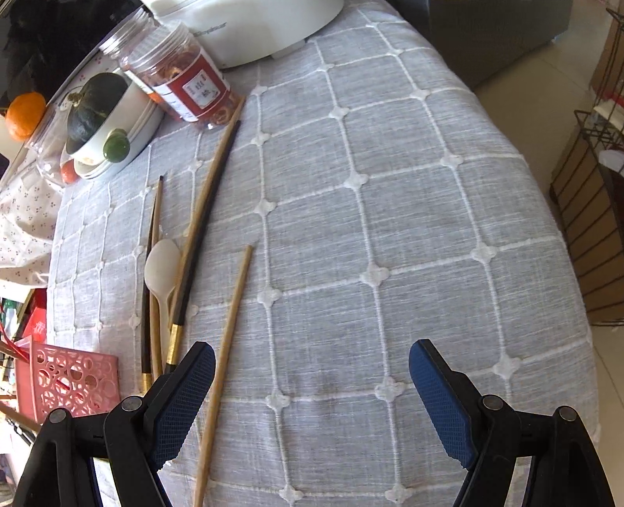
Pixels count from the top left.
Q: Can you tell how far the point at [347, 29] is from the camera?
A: 25.1 centimetres
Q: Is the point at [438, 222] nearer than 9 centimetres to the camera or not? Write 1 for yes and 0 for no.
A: 0
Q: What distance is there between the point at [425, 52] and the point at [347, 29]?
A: 10.3 centimetres
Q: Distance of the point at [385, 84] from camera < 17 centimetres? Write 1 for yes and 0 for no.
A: 0
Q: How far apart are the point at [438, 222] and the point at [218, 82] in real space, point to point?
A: 22.9 centimetres
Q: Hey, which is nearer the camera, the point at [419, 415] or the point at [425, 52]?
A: the point at [419, 415]
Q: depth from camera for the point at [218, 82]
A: 22.4 centimetres
